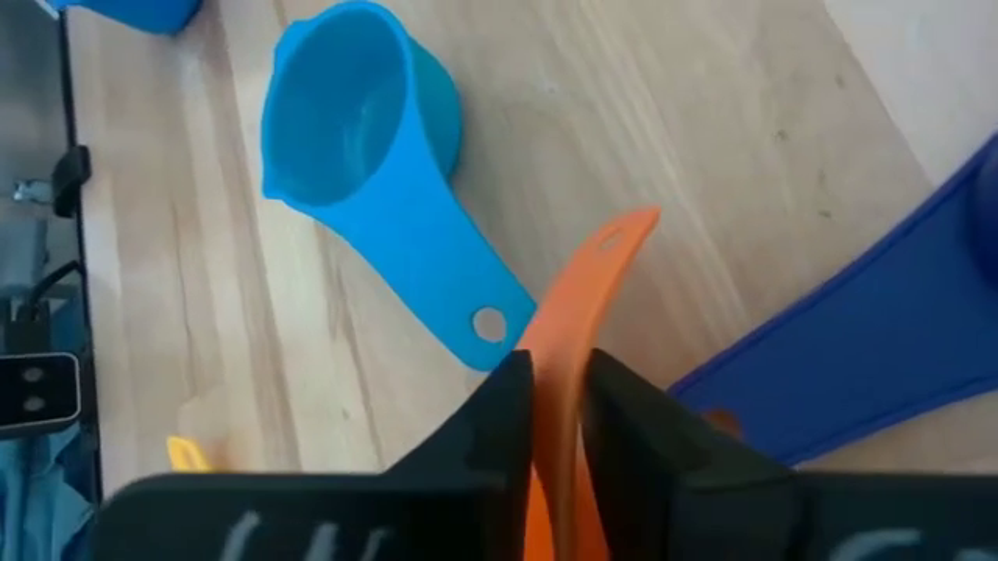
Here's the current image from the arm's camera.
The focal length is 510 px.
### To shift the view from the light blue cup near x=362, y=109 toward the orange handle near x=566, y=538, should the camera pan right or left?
Right.

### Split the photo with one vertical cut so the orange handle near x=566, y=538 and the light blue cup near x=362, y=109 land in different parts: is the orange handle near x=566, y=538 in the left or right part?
Right.

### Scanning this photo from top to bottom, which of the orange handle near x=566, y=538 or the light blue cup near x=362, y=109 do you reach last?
The orange handle.

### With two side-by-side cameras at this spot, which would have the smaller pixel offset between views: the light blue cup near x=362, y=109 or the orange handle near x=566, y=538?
The light blue cup.

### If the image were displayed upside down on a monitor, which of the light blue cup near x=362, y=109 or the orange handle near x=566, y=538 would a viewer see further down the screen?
The light blue cup.

